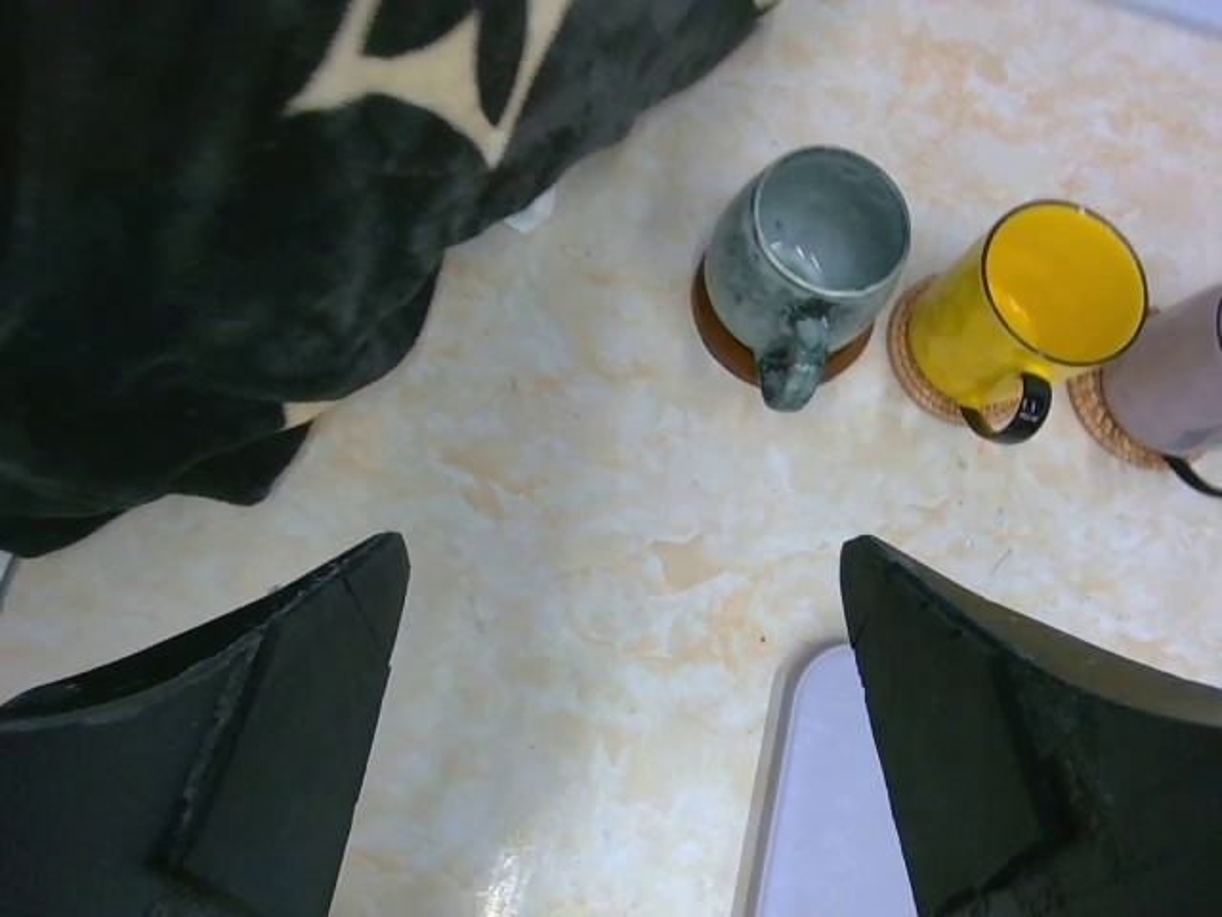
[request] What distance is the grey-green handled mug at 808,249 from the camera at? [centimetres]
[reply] 42.5 cm.
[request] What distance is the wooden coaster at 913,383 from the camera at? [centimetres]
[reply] 43.6 cm.
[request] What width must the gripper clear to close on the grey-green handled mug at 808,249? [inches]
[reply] 3.5 in.
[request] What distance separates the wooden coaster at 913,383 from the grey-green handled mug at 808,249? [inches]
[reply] 3.9 in.
